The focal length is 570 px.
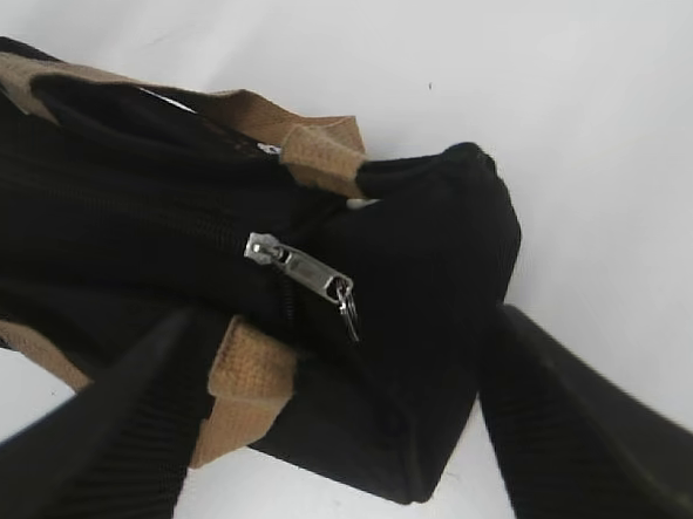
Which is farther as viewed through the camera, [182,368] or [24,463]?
[182,368]

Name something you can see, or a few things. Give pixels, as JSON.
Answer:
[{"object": "zipper", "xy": [301, 271]}]

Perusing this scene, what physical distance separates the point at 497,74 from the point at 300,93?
0.129 meters

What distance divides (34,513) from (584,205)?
13.28 inches

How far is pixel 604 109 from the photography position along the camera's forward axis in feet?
1.154

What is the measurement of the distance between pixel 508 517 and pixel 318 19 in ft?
1.083

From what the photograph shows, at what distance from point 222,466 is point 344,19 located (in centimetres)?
29.9

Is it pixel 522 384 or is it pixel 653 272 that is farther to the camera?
pixel 653 272

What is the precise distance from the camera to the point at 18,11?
1.452 ft

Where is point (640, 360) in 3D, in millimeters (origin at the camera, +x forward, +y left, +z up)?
(320, -162, -55)

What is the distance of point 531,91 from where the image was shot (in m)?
0.360

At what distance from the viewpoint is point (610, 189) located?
1.122ft

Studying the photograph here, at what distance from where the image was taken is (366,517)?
33.1cm

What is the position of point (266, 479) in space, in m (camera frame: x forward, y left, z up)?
(0.346, 0.047, -0.129)

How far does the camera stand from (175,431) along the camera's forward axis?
0.104 metres

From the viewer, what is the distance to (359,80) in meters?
0.377

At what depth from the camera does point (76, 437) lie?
76 millimetres

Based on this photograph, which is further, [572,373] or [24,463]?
[572,373]
